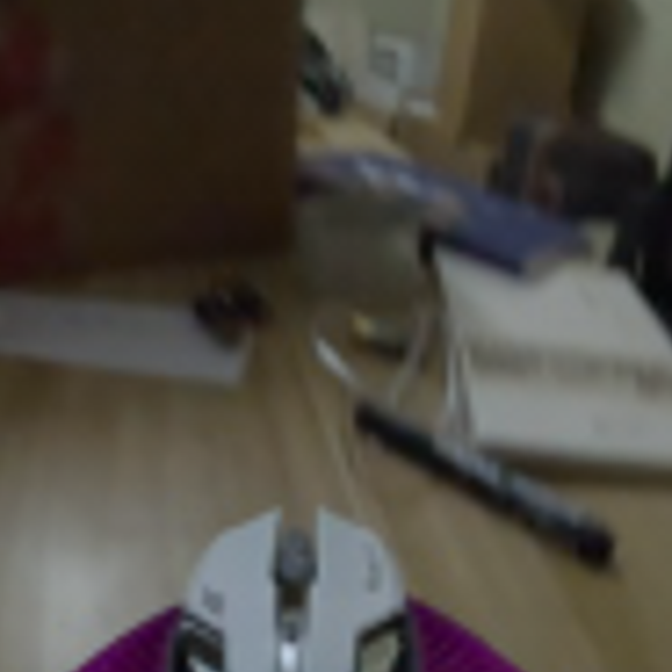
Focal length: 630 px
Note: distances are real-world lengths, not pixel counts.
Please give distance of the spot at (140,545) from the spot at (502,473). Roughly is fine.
17 centimetres
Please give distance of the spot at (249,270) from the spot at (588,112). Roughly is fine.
205 centimetres
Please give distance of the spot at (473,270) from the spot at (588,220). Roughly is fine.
134 centimetres
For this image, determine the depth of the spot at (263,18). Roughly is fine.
41 centimetres
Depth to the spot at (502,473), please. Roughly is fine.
28 centimetres
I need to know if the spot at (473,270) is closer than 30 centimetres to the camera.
No
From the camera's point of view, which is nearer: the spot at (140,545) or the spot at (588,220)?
The spot at (140,545)
